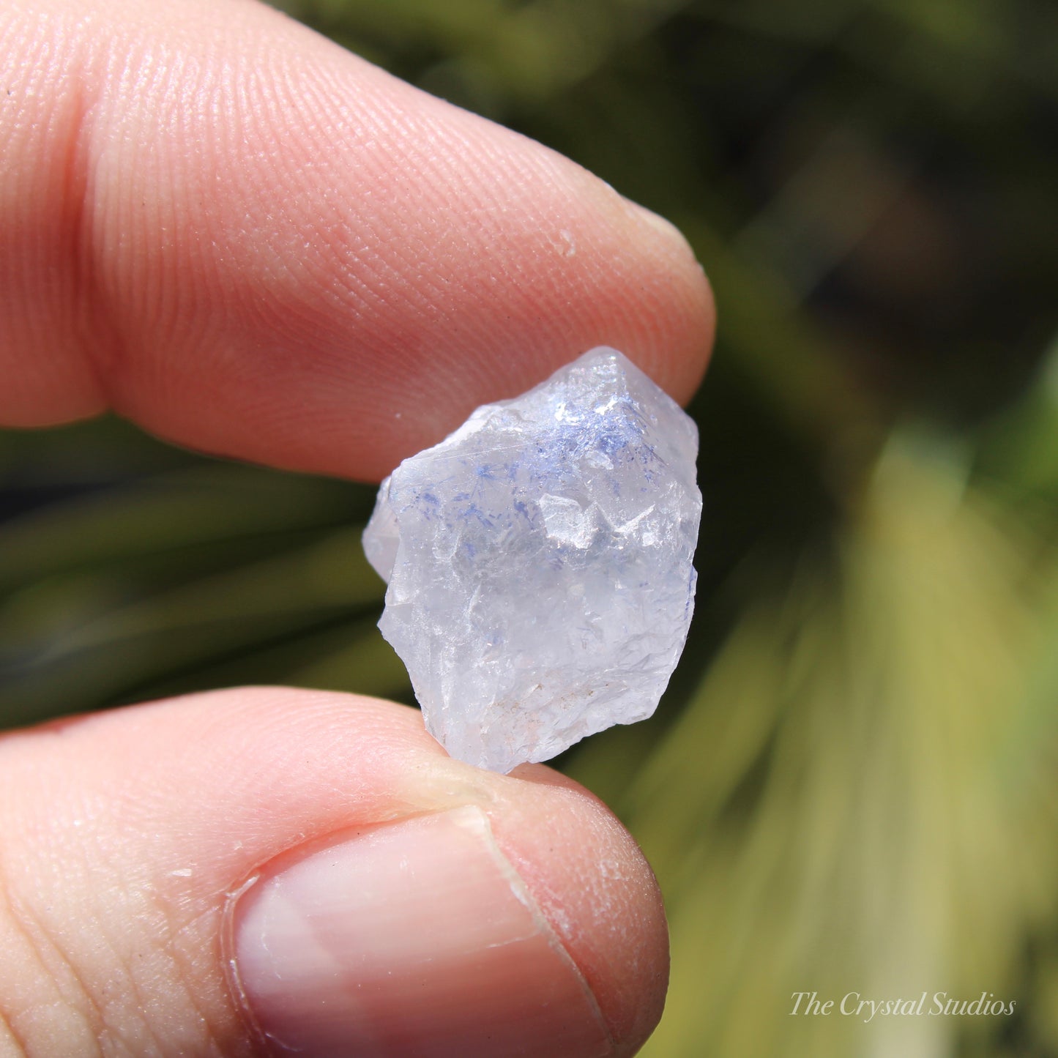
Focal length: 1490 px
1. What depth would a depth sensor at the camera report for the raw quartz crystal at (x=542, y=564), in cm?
Approximately 6.5 cm.
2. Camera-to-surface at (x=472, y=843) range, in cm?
Approximately 6.1 cm.
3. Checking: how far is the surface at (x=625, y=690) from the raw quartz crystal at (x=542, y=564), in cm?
Approximately 0.7 cm.
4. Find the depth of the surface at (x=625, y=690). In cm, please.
Approximately 6.6 cm.
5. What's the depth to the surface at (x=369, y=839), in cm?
Approximately 6.2 cm.
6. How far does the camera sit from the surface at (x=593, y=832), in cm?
Approximately 6.3 cm.
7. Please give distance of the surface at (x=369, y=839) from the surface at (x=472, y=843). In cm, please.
Approximately 0.4 cm.
